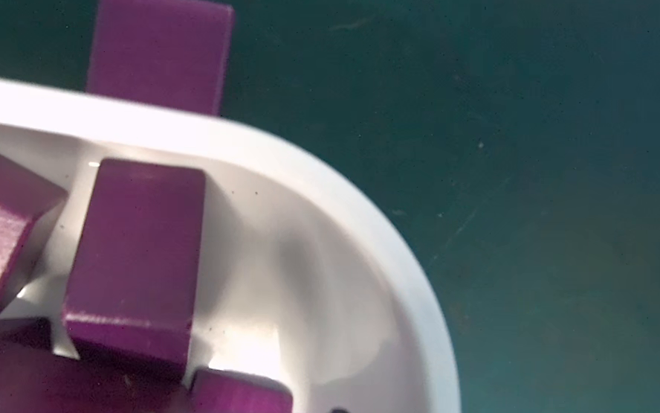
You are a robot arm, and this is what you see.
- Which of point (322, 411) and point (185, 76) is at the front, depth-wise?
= point (185, 76)
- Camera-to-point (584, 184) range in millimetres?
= 166
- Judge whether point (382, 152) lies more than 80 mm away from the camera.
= Yes.
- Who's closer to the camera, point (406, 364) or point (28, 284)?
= point (406, 364)
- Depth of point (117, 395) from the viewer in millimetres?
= 114
